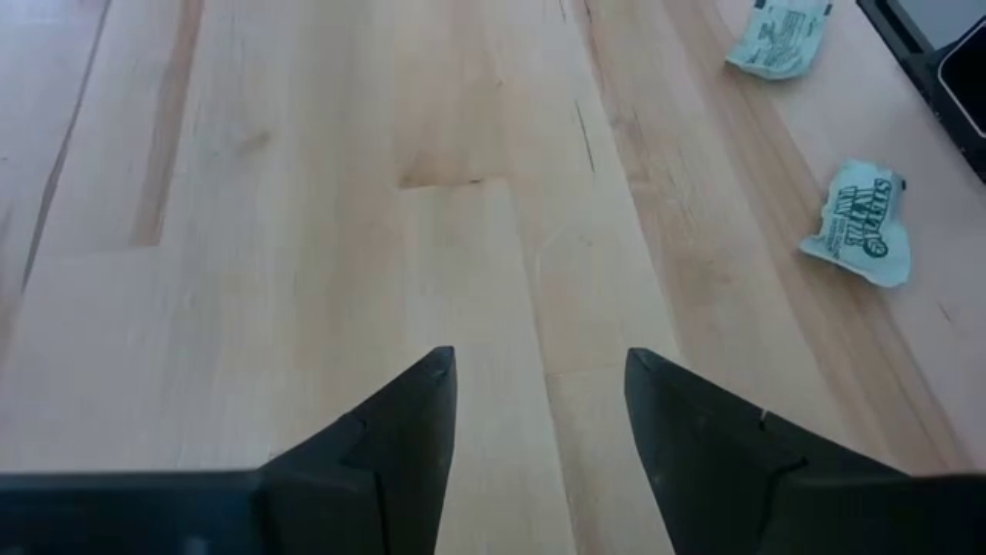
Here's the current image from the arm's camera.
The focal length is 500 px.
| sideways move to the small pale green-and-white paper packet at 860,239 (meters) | 0.118 to the right |
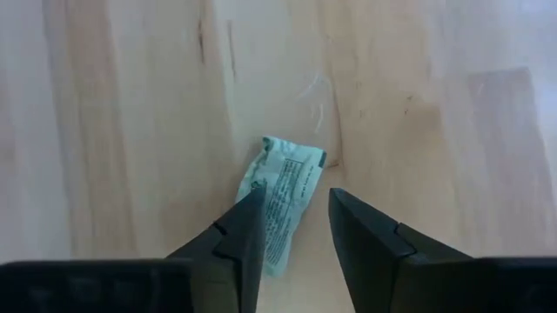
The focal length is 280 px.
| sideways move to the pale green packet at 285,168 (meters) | 0.007 to the left |
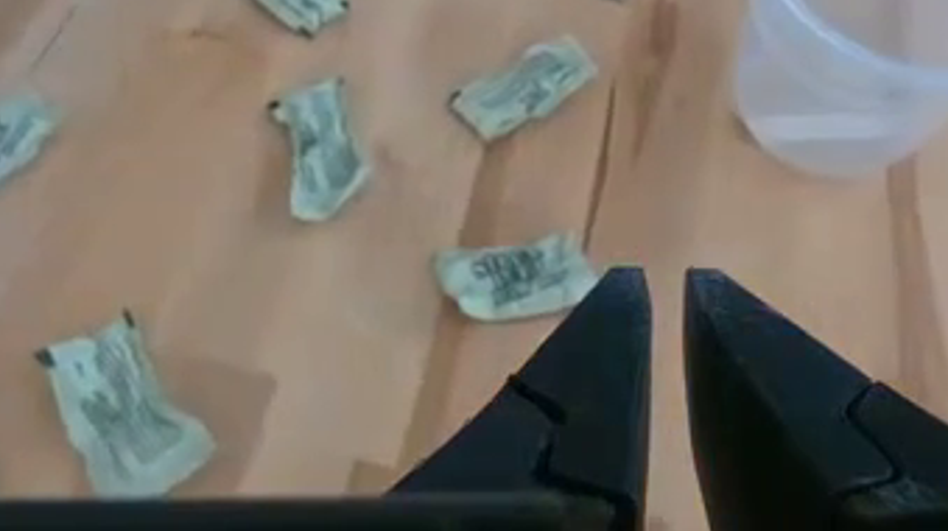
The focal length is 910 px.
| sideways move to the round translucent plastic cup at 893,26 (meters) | 0.116 to the right |
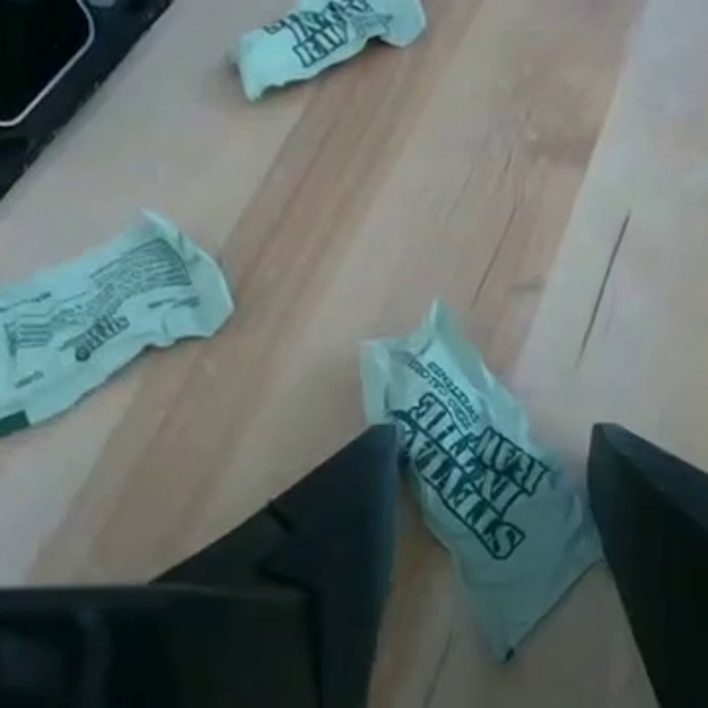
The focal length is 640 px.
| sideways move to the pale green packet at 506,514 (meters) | 0.001 to the left |
